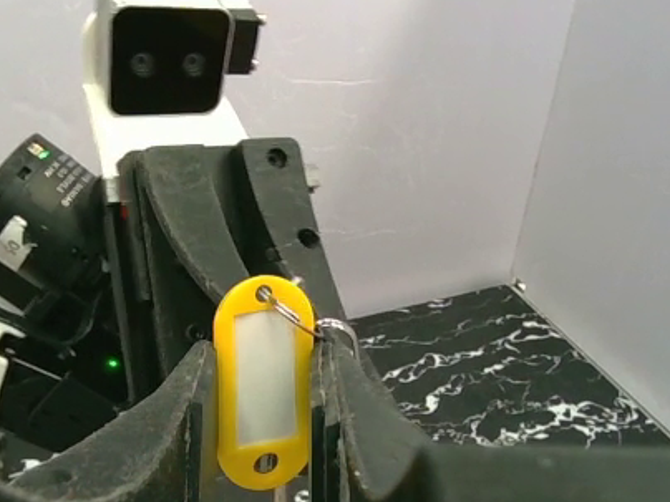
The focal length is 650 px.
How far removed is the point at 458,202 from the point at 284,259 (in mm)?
735

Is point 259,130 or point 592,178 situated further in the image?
point 592,178

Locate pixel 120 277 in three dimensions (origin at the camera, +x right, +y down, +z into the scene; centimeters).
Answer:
(-7.4, 0.9, 22.2)

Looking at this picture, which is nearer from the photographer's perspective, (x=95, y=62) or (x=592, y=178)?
(x=95, y=62)

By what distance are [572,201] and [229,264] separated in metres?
0.768

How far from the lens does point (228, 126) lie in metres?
0.241

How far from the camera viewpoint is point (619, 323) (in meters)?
0.837

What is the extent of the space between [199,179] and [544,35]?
0.723 metres

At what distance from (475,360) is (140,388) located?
0.676 m

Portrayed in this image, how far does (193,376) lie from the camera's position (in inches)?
4.45

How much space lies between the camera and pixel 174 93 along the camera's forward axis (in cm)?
23.0

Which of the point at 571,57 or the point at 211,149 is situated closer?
the point at 211,149

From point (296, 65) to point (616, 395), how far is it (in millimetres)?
547

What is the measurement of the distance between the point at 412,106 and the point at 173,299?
0.637 meters

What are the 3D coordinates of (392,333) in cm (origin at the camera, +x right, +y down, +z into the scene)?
(7.6, 11.1, 87.5)

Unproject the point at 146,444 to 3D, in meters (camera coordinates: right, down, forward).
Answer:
(-0.024, 0.025, 0.082)

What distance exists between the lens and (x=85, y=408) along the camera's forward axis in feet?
0.984

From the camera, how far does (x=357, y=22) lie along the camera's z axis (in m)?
0.717

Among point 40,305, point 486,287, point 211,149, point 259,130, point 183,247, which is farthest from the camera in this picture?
point 486,287

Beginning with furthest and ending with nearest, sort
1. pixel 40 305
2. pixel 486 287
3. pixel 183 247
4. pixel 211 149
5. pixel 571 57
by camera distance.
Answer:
pixel 486 287, pixel 571 57, pixel 40 305, pixel 211 149, pixel 183 247

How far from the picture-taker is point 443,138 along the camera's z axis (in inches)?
33.16

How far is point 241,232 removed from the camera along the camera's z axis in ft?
0.704

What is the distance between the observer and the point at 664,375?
785mm
